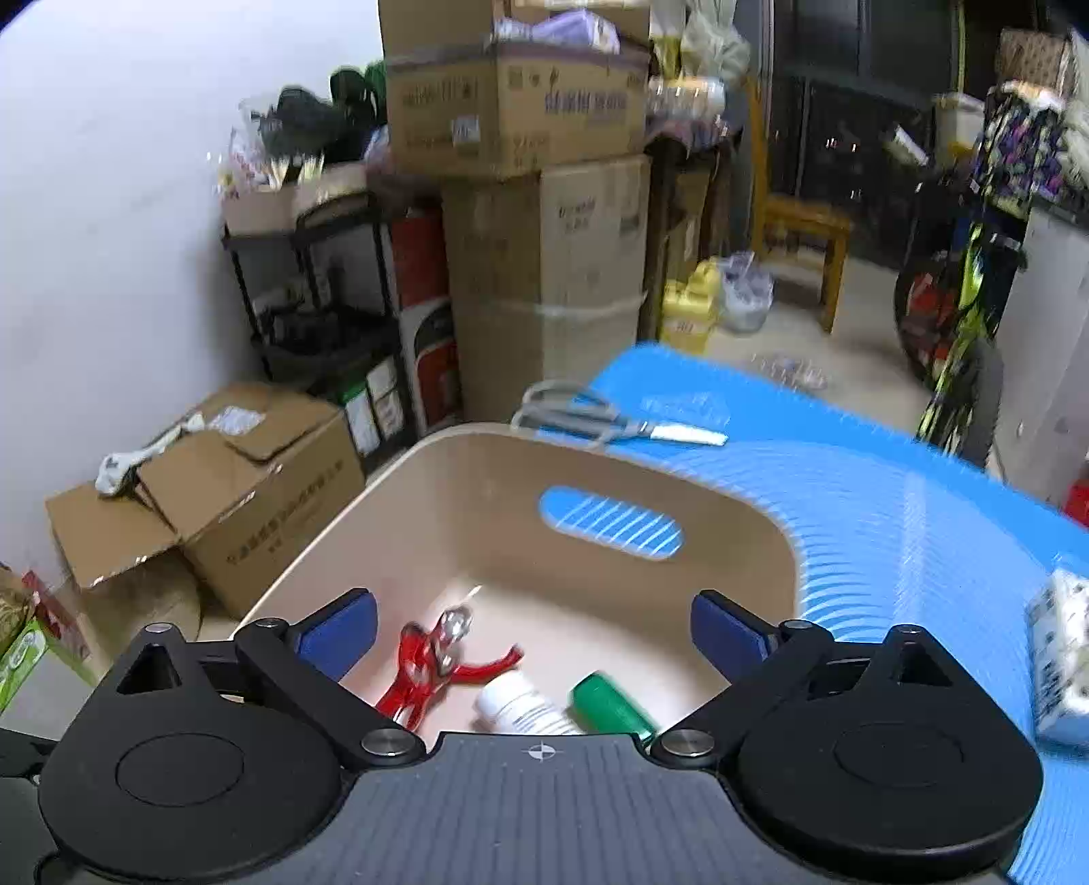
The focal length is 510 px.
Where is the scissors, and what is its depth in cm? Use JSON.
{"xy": [565, 407], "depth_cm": 48.5}
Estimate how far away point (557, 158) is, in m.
0.74
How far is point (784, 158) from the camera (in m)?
2.20
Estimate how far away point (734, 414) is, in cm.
48.7
